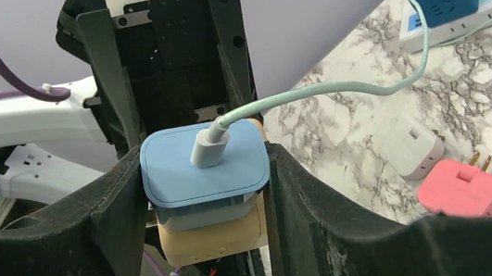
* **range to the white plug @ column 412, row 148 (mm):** 394
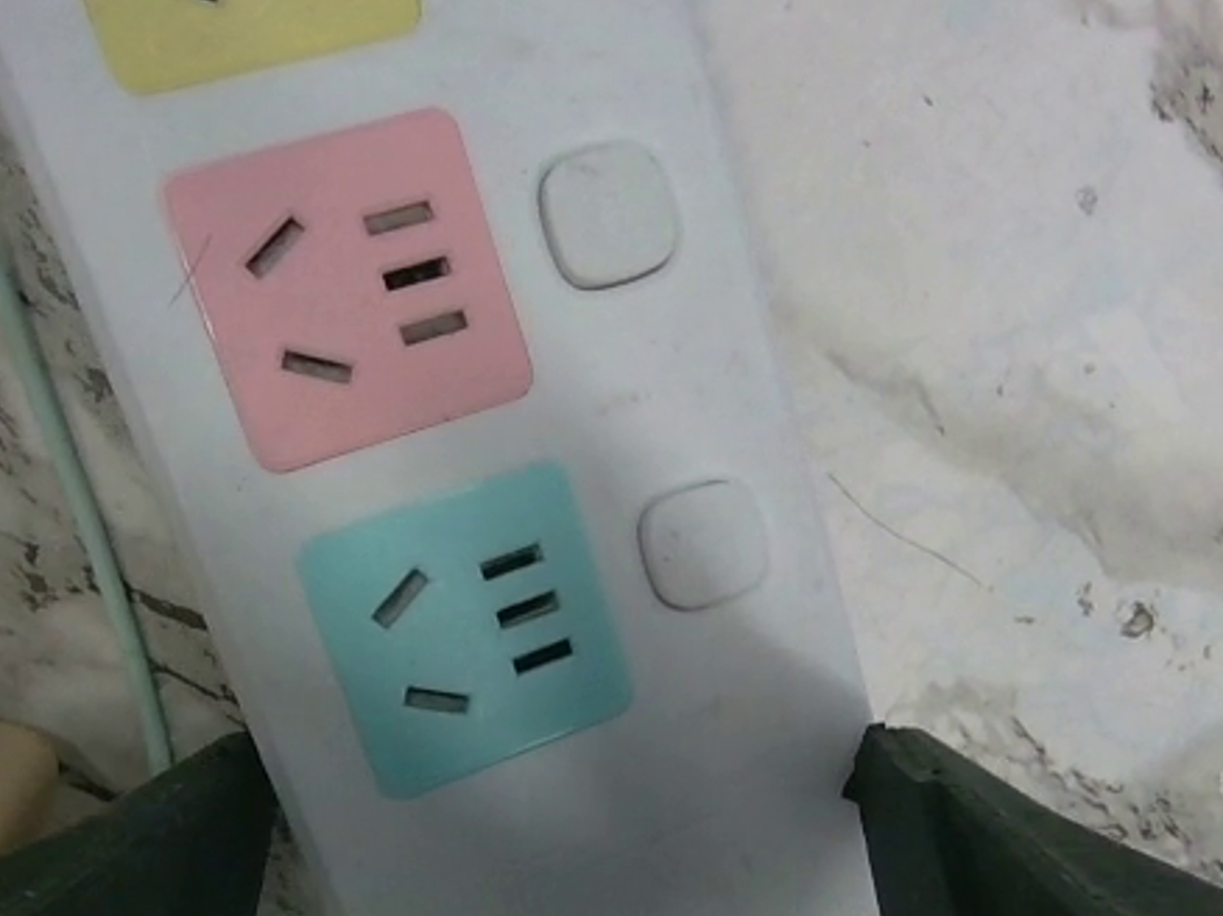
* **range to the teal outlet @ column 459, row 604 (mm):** 130
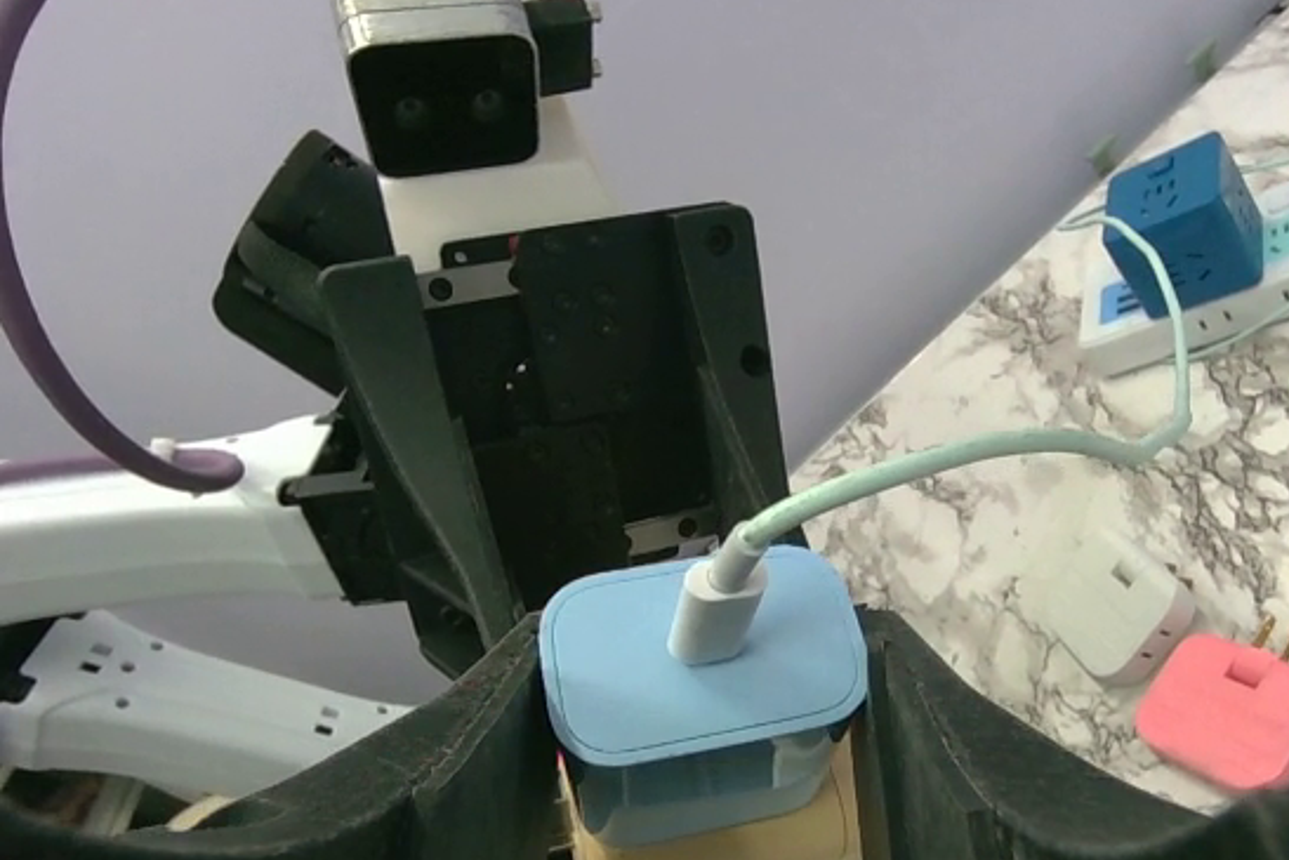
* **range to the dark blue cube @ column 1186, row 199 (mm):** 451
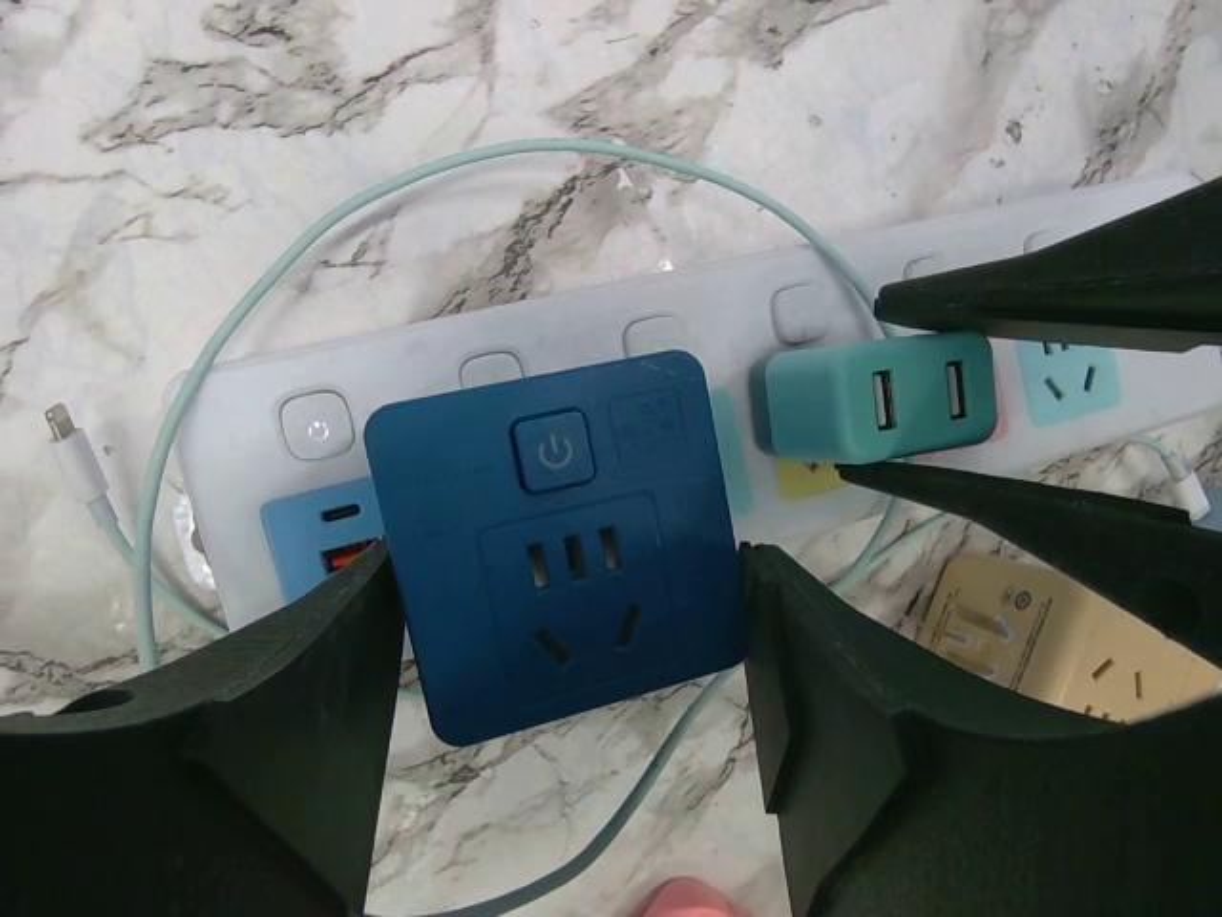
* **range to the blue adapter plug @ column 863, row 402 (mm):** 156
